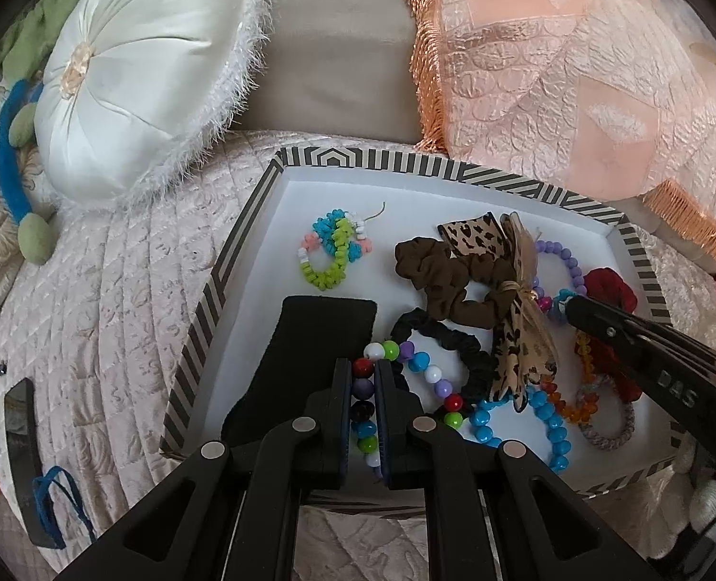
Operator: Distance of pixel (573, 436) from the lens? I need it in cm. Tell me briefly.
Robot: The camera is 12.8 centimeters from pixel (573, 436).
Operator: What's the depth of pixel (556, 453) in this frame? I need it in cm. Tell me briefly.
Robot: Somewhere near 12.2 centimeters.
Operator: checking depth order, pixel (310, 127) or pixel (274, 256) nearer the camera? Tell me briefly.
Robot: It looks like pixel (274, 256) is nearer.
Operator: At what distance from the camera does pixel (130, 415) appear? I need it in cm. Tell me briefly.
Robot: Pixel (130, 415) sits about 13.5 centimeters away.
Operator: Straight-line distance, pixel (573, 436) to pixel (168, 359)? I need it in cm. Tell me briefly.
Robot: It comes to 26.2 centimeters.
